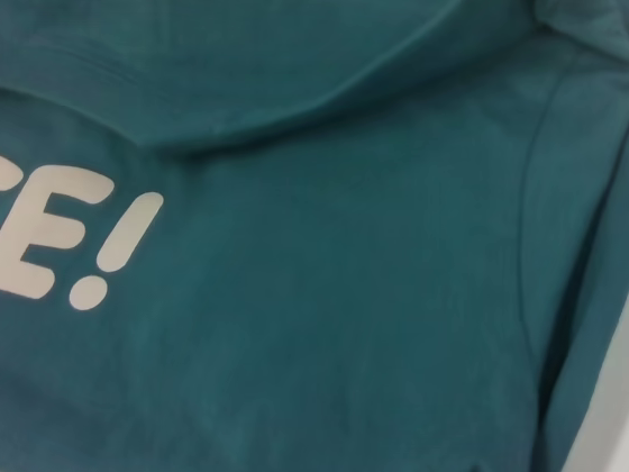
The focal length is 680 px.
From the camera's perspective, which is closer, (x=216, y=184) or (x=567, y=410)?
(x=567, y=410)

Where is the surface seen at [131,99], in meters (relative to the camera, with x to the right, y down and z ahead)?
(-0.075, -0.056, 0.282)

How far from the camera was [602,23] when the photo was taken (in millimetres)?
267

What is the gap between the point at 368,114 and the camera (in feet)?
0.872

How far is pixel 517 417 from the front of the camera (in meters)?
0.203

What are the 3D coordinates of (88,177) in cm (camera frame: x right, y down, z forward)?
(-8.8, -2.3, 26.8)

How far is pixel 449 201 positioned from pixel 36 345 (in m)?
0.152

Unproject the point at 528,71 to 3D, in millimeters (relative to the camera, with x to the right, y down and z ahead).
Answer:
(84, -65, 267)

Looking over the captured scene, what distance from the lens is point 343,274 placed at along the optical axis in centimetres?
23.4

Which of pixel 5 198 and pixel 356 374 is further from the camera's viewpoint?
pixel 5 198

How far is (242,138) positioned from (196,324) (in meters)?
0.077

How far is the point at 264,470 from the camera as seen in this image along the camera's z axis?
204 millimetres

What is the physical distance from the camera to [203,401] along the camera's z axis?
0.218m

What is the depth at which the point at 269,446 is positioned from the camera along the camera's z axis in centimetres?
20.7

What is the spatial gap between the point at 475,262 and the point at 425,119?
6.4cm

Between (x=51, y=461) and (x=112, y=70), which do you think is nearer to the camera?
(x=51, y=461)

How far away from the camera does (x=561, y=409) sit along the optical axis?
0.206m

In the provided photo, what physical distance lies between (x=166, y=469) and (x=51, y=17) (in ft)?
0.687

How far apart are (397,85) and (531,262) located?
8.6 centimetres

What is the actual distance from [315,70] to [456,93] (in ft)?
0.189

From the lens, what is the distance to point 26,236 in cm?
25.8
